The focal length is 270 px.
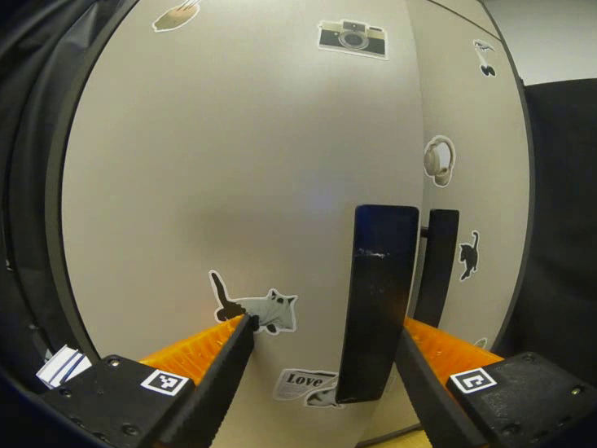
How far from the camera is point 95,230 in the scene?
0.126 metres

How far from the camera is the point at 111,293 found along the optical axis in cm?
13.1

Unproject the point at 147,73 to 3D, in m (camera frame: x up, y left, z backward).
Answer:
(0.102, 0.096, -0.116)

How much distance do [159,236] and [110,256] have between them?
4.1 centimetres

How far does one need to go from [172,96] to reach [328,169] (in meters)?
0.102

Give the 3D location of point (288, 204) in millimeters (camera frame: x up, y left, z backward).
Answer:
(11, 5, -132)

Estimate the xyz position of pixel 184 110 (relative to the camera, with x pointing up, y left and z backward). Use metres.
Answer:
(0.070, 0.065, -0.122)

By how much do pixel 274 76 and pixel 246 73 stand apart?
1.7 cm

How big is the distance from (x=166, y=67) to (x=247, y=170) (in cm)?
9.5

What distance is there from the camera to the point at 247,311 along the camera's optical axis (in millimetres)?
138

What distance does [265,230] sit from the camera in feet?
0.436

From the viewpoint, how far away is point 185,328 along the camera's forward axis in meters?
0.137

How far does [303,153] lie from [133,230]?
0.107 meters

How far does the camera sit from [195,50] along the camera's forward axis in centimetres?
11.7

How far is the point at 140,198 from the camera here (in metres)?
0.126

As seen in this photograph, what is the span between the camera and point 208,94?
0.400 feet

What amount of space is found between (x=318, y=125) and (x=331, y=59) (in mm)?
51

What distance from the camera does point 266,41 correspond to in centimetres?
12.0
